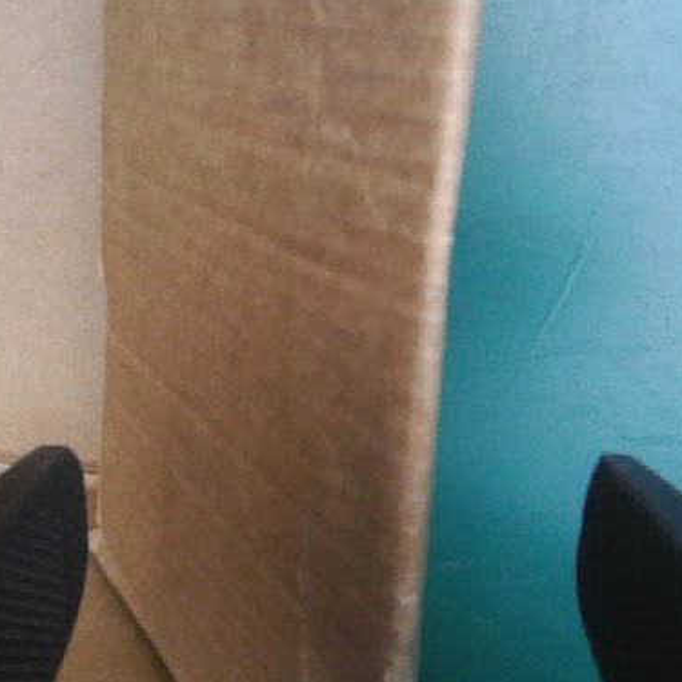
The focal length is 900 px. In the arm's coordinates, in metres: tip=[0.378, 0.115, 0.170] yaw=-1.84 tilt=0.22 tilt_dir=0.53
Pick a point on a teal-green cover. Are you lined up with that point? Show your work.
Teal-green cover: pixel (679, 284)
Going straight down, the gripper lands at: (390, 337)
Gap right in the picture: about 0.062 m
Gap up in the picture: about 0.016 m
Picture right, in the arm's axes = (cos(yaw), sin(yaw)) = (cos(-1.84), sin(-1.84)) = (-0.266, -0.964)
Picture up, in the arm's axes = (-sin(yaw), cos(yaw)) = (0.964, -0.266)
Move = gap right * picture right + gap up * picture up = 0.062 * (-0.266, -0.964) + 0.016 * (0.964, -0.266) = (-0.001, -0.064) m
Target = tip + move = (0.378, 0.115) + (-0.001, -0.064) = (0.377, 0.051) m
Length of the move = sqrt((-0.001)^2 + (-0.064)^2) = 0.064 m
Lined up (within 0.02 m)? 0.064 >= 0.02, so no
